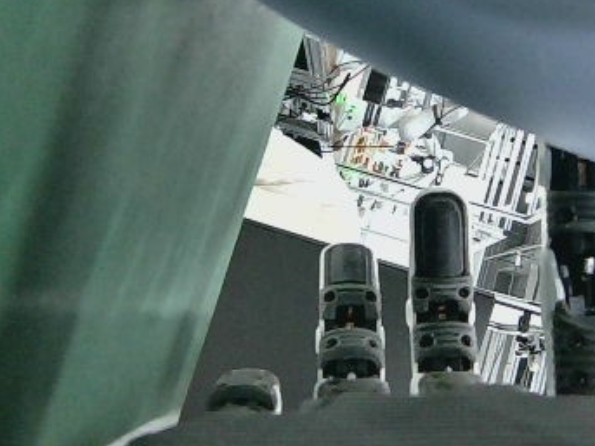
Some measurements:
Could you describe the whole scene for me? Dark, jointed robot fingers rise from the bottom of the view, with a large green surface on the left and a smooth blue-grey shape across the top right. Beyond them is a dark flat surface and a brightly lit, cluttered background with cables and metal framing.
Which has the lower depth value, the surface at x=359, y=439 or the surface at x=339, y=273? The surface at x=359, y=439
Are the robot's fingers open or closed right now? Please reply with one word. Open
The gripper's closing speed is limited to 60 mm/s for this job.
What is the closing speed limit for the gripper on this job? The gripper's closing speed is limited to 60 mm/s.
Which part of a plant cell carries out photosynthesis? The chloroplast
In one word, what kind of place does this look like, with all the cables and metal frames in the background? Workshop
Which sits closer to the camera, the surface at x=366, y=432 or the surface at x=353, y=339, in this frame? The surface at x=366, y=432
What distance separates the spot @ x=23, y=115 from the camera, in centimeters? Around 7.1 centimeters
